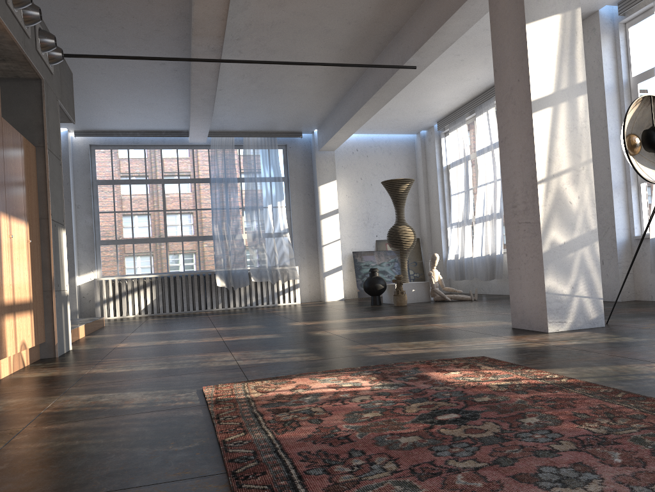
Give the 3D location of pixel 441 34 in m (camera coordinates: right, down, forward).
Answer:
(1.10, -2.74, 6.97)

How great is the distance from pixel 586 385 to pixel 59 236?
525 cm

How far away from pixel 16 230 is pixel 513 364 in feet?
13.4

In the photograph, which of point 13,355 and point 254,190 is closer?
point 13,355

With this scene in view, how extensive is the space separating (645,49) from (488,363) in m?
5.98

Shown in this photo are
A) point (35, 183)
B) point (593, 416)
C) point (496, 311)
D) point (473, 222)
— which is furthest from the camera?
point (473, 222)

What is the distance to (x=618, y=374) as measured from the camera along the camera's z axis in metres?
2.98

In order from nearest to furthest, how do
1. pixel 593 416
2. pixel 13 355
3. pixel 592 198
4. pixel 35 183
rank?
pixel 593 416, pixel 13 355, pixel 592 198, pixel 35 183

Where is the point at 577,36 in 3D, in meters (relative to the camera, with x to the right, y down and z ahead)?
(2.03, -2.00, 5.10)

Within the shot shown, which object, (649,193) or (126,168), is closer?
(649,193)

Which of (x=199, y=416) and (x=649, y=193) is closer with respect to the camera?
(x=199, y=416)

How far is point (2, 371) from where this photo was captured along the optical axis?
14.2 feet

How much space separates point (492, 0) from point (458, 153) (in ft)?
23.1

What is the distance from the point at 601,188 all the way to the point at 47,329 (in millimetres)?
7027

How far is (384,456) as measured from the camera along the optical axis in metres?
1.88

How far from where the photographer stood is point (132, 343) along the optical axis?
20.7 feet

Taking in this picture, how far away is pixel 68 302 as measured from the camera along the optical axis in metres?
6.10

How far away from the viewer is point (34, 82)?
552 cm

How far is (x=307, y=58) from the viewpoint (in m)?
8.75

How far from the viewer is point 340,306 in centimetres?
1080

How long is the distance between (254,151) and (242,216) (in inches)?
60.0

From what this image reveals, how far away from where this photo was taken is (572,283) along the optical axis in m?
4.97

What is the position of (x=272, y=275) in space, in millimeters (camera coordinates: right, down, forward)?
(-1710, 363, 12290)
